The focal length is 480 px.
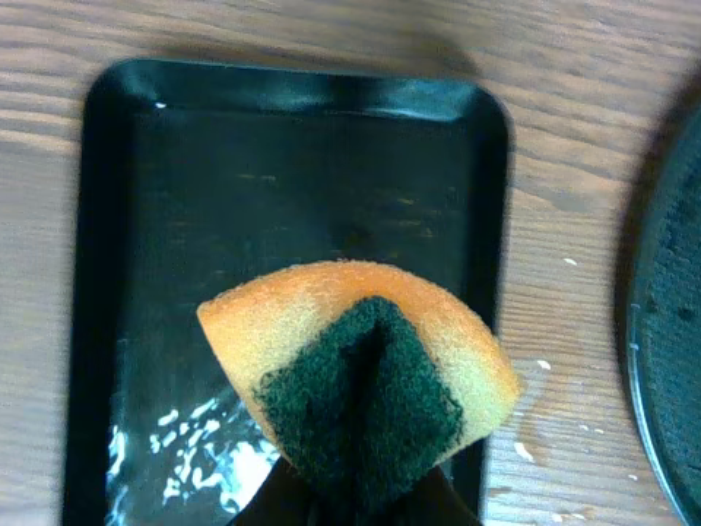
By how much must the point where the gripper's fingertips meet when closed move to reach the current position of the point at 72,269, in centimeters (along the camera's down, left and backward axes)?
(-3.1, 12.0, -10.9)

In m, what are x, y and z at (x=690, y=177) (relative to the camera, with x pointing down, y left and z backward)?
(-0.044, -0.174, -0.240)

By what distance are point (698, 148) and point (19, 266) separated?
1.155 ft

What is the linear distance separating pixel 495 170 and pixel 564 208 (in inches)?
2.13

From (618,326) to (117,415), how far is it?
0.26 metres

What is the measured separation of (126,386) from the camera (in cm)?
24.1

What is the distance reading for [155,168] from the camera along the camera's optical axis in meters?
0.24

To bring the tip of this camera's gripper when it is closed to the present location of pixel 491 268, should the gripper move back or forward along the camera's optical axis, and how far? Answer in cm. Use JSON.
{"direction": "forward", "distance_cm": 12.3}

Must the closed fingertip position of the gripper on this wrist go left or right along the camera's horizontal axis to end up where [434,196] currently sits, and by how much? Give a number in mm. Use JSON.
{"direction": "right", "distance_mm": 43}

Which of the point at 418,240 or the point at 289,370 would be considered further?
the point at 418,240

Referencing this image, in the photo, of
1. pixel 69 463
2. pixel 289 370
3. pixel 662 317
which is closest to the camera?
pixel 289 370

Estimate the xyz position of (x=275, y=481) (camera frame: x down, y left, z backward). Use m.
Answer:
(0.029, 0.010, -0.064)

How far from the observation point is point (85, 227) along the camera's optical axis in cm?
20.8

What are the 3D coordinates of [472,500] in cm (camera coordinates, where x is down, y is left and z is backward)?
(11.3, -5.8, -22.4)

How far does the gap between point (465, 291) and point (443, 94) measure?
9.7 centimetres

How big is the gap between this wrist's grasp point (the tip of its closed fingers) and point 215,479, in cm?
18.1

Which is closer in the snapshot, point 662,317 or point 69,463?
point 69,463

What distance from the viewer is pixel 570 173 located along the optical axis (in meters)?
0.24

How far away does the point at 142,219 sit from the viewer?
0.24 meters

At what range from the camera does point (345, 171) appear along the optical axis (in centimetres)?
24.2

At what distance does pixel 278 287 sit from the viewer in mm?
81

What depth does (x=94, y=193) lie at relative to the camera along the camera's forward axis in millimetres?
213

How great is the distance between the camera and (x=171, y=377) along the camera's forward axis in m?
0.24

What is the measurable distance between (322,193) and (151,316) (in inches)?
4.21

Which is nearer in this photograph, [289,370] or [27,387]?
[289,370]

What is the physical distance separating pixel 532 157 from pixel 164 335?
210 mm

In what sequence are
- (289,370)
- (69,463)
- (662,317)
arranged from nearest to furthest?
(289,370) < (69,463) < (662,317)
